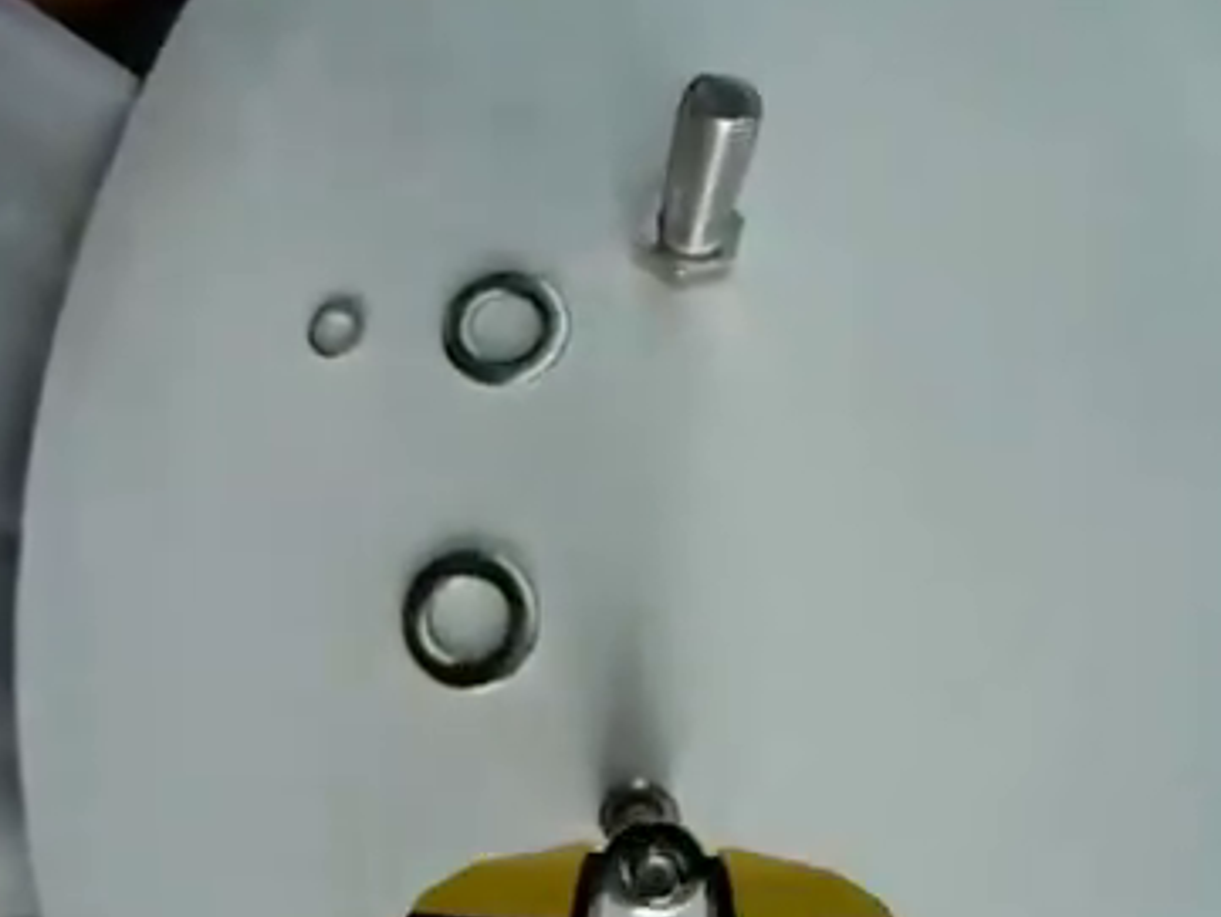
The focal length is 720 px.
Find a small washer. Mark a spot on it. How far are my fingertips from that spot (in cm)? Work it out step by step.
Where the fingertips would meet: at (644, 870), depth ≈ 12.5 cm
Small washer: at (502, 289), depth ≈ 19.5 cm
Forward = object depth − fingertip depth = 19.5 − 12.5 = 7.0 cm
Right of the fingertips ≈ -3.9 cm
Down from the fingertips ≈ -13.4 cm
Distance = √(forward² + right² + down²) = √(7.0² + (-3.9)² + (-13.4)²) = 15.6 cm
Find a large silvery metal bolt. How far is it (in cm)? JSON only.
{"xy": [718, 106], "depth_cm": 13.7}
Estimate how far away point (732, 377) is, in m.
0.194
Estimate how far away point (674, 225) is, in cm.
18.0
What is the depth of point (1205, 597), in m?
0.191
